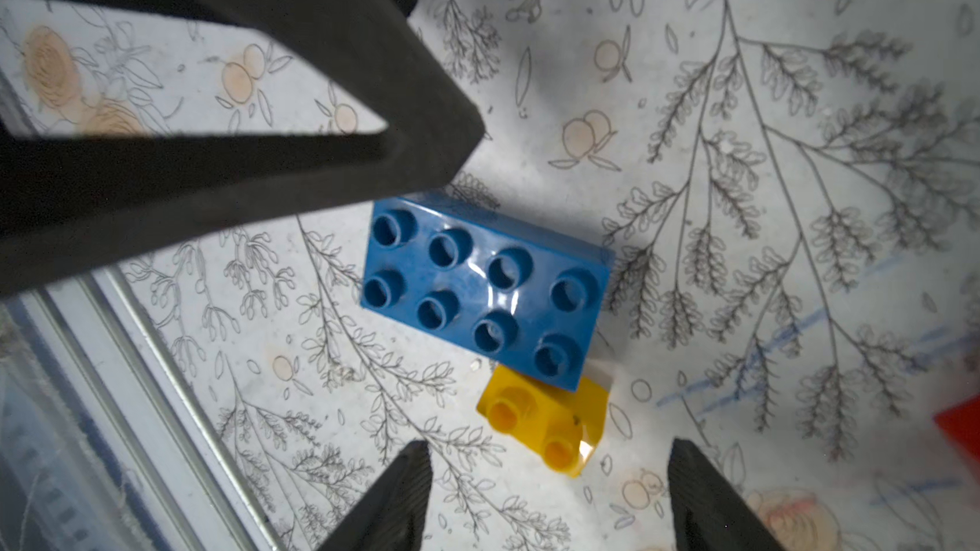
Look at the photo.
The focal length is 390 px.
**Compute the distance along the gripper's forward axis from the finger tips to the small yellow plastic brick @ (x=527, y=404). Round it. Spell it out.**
one centimetre

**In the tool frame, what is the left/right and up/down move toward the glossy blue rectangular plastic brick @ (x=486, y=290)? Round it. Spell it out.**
two centimetres to the left, three centimetres up

